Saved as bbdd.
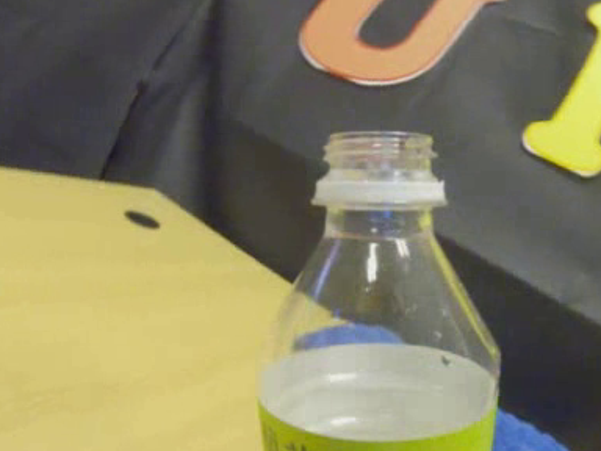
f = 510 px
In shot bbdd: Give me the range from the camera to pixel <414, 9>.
79.3cm

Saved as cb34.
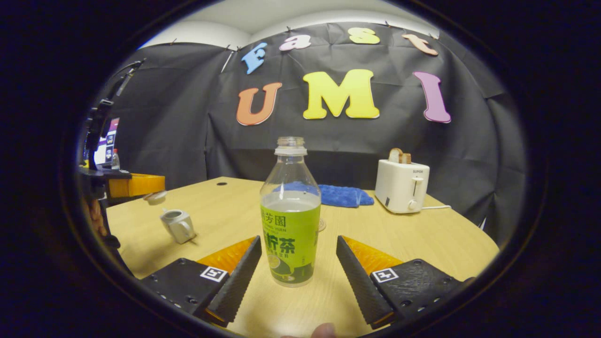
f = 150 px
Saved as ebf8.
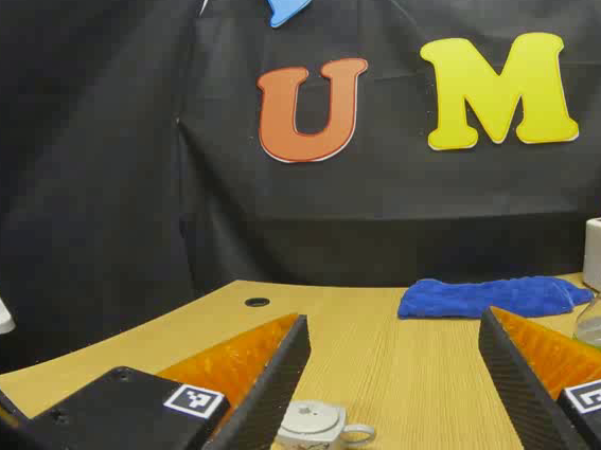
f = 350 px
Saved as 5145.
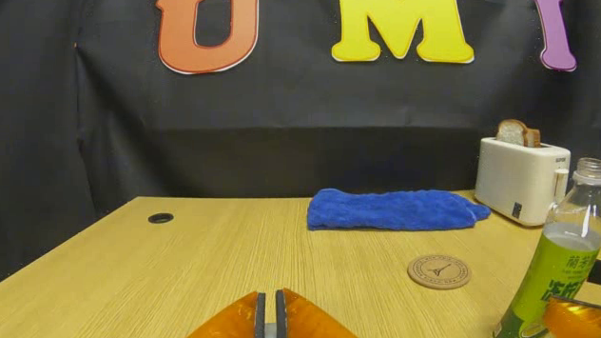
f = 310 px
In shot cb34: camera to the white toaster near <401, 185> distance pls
35.1cm

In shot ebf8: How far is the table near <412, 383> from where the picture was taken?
36.1cm

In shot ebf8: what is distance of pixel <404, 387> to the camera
35.8cm

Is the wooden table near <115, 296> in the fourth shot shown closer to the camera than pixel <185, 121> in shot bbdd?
yes

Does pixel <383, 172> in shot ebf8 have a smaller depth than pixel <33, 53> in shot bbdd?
yes

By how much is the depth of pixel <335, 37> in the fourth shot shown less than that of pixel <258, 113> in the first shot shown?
25.4cm

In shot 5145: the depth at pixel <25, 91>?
51.4cm

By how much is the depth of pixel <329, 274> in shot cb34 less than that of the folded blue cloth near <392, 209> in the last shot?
37.6cm

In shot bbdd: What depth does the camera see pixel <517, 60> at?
66.8cm

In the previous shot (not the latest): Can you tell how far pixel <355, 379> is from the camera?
39.5cm

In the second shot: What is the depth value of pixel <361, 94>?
56.8cm

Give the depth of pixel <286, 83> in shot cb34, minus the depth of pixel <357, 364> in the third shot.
30.8cm

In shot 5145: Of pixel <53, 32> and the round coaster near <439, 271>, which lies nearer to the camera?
the round coaster near <439, 271>

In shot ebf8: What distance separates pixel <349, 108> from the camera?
75.3cm

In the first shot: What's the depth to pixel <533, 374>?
54.4cm

